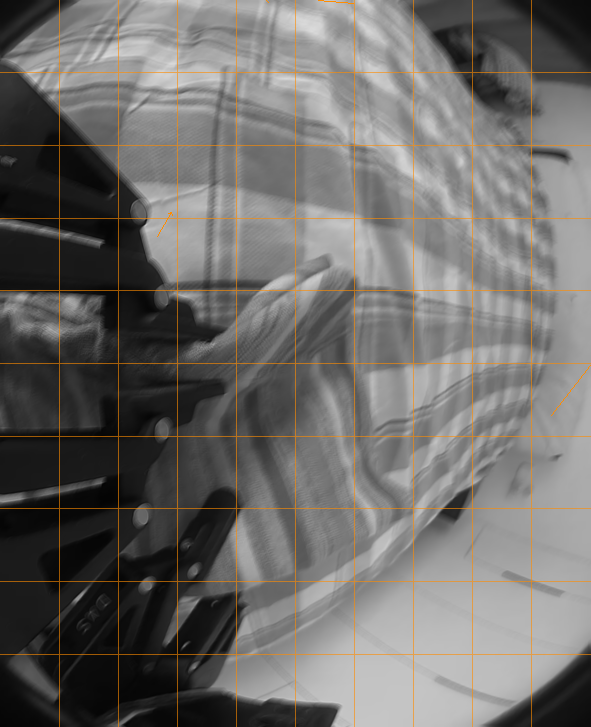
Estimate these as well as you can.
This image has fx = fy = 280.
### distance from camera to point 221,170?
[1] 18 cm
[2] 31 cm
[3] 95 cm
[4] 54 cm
1

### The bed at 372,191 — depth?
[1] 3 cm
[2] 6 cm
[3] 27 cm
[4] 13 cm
3

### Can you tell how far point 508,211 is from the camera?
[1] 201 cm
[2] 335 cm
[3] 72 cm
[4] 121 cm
3

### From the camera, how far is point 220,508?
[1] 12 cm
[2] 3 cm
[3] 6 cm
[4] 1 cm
1

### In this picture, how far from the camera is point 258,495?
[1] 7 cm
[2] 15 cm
2

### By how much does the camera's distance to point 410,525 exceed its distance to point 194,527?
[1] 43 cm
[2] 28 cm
1

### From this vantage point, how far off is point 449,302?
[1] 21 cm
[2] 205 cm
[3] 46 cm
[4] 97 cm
3

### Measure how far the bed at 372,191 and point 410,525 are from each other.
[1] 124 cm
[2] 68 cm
2

